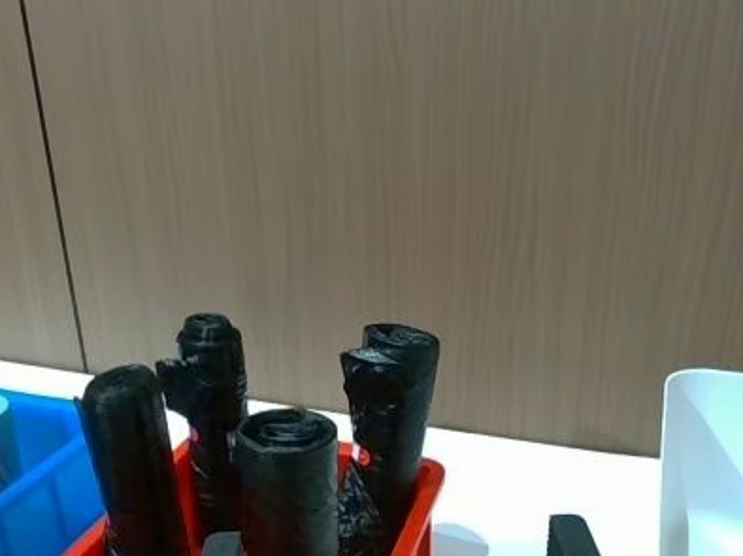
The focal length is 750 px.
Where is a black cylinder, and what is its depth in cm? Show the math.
Pixel: (146, 553)
Edge pixels: (102, 499), (177, 488)
Span in pixels = sqrt((177 - 102)^2 + (499 - 488)^2) = 76 px
True span ≈ 3.7 cm
Depth = focal length * true span / span in pixels = 750 * 3.7 / 76 = 36.5 cm
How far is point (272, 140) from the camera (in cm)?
61.6
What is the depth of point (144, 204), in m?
0.68
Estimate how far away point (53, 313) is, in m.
0.75
